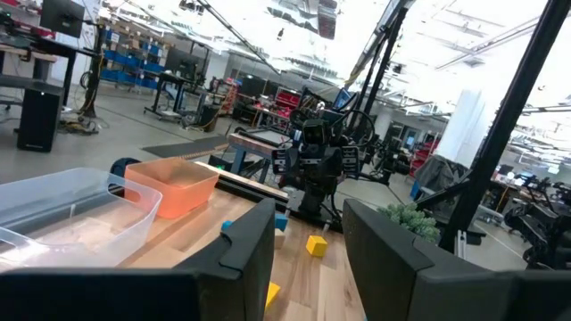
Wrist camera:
| nearest to cam (the point at (80, 303)|the yellow cube @ (316, 245)) | The point at (80, 303). |
| the point at (453, 58) camera depth | 4.52 meters. |
| the point at (14, 113) observed depth | 3.25 meters. |
| distant one of the point at (224, 70), the point at (347, 161) | The point at (224, 70). |
| depth of the point at (16, 72) | 3.02 meters. |
| sensor-to-point at (160, 27) distance | 5.17 meters. |
| true distance the yellow cube @ (316, 245) to the point at (224, 70) | 5.35 meters. |
